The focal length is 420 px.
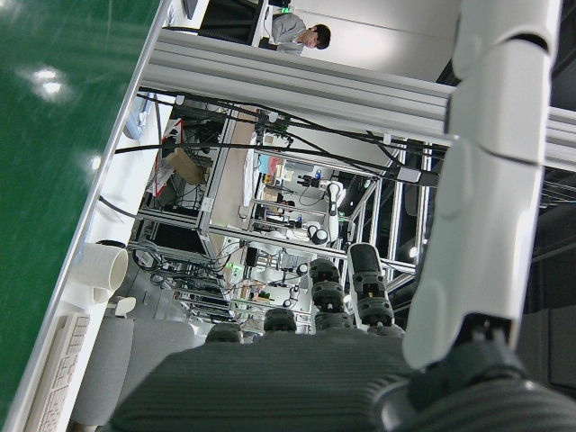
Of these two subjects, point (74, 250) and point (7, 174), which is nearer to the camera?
point (7, 174)

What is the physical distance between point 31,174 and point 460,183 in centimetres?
19.1

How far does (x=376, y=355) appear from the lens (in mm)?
87

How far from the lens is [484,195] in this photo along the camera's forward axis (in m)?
0.069

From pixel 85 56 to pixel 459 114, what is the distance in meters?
0.212

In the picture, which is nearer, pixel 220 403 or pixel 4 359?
pixel 220 403

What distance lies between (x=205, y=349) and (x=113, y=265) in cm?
80.7

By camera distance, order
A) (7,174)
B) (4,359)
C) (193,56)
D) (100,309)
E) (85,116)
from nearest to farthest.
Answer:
(7,174), (4,359), (85,116), (193,56), (100,309)

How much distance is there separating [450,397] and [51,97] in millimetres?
209

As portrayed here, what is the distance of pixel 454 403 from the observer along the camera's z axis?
0.204 feet

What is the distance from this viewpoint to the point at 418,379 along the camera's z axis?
0.238ft

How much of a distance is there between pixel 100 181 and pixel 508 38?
25.3 cm

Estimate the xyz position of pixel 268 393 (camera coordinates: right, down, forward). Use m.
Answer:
(-0.004, 0.032, 0.076)

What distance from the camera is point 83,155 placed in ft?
0.783

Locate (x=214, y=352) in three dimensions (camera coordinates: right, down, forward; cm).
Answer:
(-1.6, 2.8, 8.8)

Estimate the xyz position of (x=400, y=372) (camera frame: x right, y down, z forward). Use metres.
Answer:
(0.022, 0.030, 0.082)

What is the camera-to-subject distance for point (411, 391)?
74mm

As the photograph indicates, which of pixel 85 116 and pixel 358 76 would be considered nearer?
pixel 85 116

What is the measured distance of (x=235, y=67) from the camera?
451 millimetres

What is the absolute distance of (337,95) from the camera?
451mm

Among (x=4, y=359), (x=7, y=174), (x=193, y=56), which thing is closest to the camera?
(x=7, y=174)

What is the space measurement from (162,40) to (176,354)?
1.464 ft

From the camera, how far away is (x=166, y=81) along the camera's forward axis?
1.476ft
